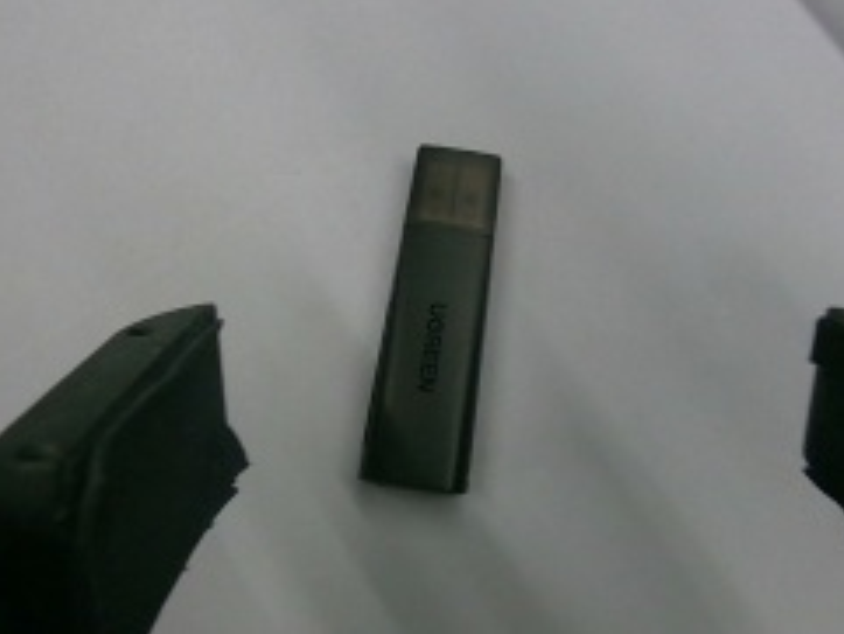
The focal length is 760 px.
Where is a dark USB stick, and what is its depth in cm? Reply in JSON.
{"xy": [422, 415], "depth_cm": 12.7}
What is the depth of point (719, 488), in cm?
13.6
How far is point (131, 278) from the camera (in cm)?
13.9
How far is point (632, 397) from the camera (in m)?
0.139
